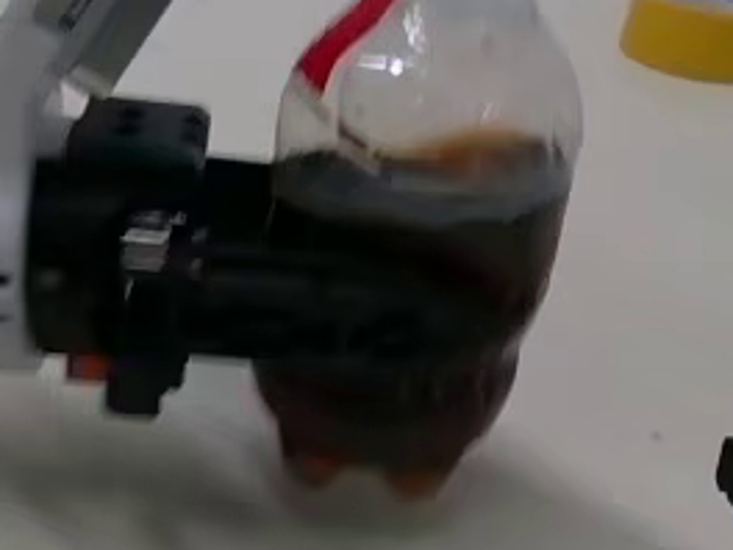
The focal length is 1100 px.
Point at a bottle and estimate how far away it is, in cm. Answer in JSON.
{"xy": [428, 120], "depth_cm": 21.9}
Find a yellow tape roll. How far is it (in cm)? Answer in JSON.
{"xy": [706, 29], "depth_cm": 57.8}
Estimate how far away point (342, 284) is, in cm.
23.2
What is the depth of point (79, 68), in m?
0.218
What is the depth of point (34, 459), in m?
0.288
